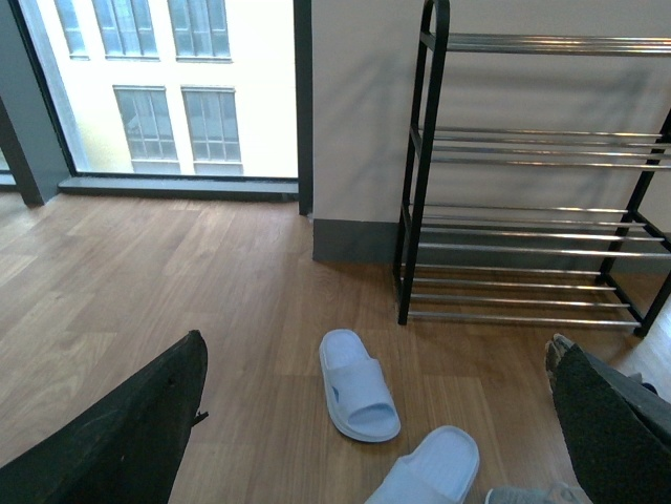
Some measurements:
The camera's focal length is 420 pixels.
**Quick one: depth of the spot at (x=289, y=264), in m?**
About 1.032 m.

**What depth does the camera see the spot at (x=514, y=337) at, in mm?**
Roughly 802 mm.

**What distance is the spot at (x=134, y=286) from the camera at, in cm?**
It's about 96.1 cm away.

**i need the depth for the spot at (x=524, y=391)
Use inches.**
I'd estimate 27.7 in.

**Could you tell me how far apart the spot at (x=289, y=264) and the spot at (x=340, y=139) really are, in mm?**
Approximately 340 mm.

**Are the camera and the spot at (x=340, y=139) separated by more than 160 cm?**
Nope.

